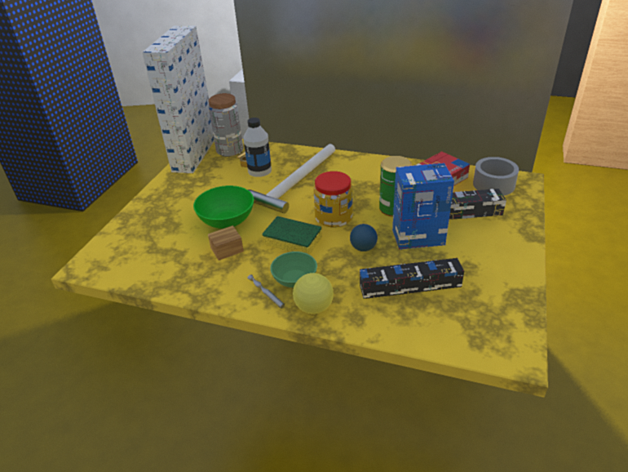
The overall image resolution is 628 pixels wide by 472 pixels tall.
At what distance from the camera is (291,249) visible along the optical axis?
1.104m

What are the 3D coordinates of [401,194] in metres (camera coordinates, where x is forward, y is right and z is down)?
(1.025, 0.168, -0.079)

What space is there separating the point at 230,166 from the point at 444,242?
0.604 metres

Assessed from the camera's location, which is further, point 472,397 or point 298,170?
point 472,397

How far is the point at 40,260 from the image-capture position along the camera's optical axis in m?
2.316

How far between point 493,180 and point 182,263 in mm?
713

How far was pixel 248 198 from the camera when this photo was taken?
3.976 feet

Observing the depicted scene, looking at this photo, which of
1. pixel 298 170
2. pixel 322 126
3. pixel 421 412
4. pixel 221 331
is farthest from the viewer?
pixel 221 331

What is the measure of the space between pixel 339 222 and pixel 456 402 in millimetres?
846

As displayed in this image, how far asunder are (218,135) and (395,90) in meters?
0.600

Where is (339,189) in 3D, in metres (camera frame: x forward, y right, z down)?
(1.110, 0.053, -0.096)

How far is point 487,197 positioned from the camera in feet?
3.809

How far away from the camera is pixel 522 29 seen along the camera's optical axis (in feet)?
4.751

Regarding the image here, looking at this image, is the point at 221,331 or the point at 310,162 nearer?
the point at 310,162

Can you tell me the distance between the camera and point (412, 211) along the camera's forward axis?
3.423ft

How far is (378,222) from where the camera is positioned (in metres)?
1.177

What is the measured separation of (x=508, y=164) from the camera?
1.261 m
